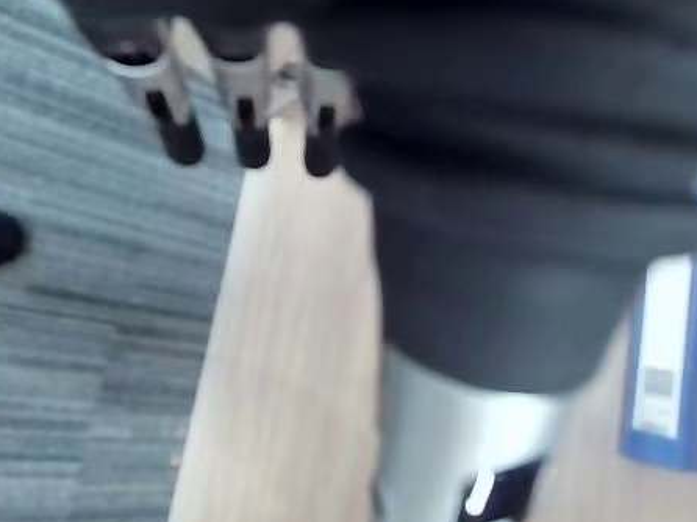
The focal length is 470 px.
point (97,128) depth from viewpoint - 531 millimeters
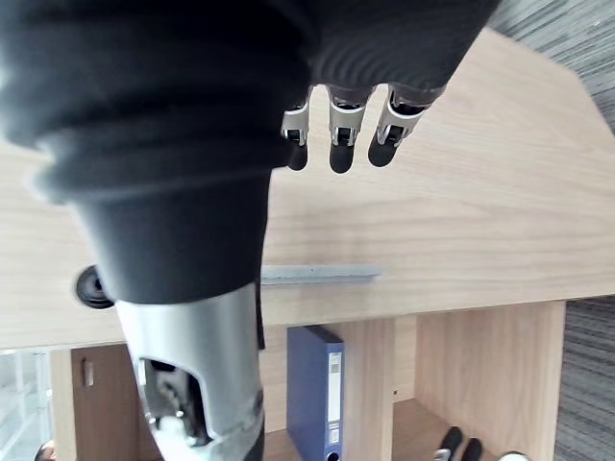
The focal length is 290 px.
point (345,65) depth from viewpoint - 72 millimeters
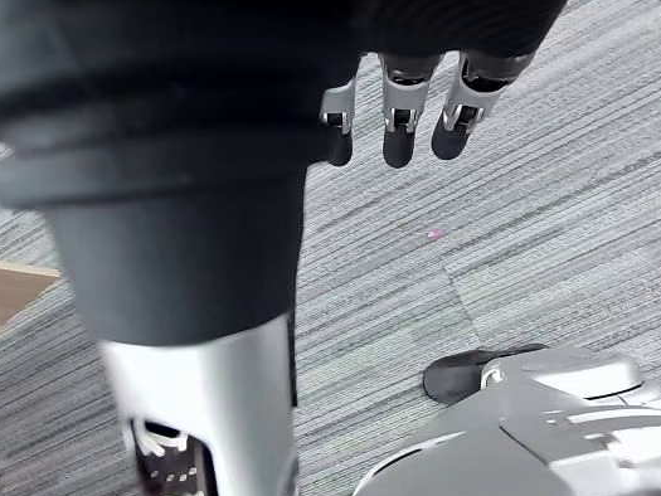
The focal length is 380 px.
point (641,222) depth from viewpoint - 515 millimeters
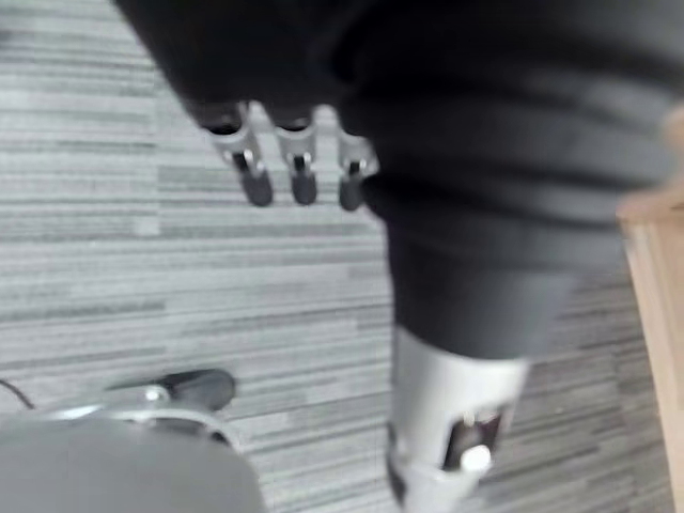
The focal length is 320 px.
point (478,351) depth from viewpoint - 70 millimeters
